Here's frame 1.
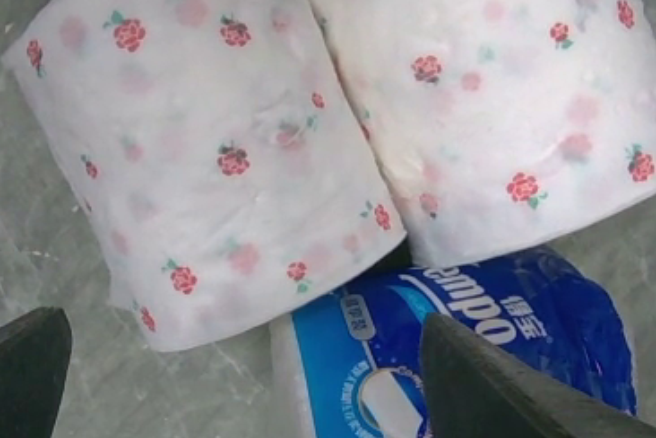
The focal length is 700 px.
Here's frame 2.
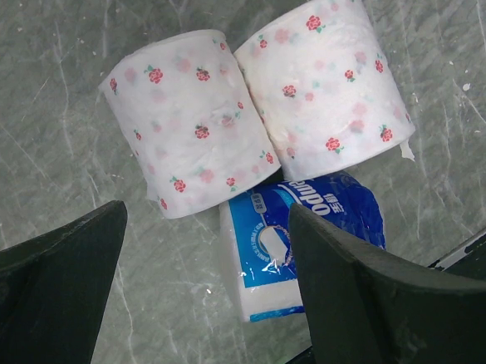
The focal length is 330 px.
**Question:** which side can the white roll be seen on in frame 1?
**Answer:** right

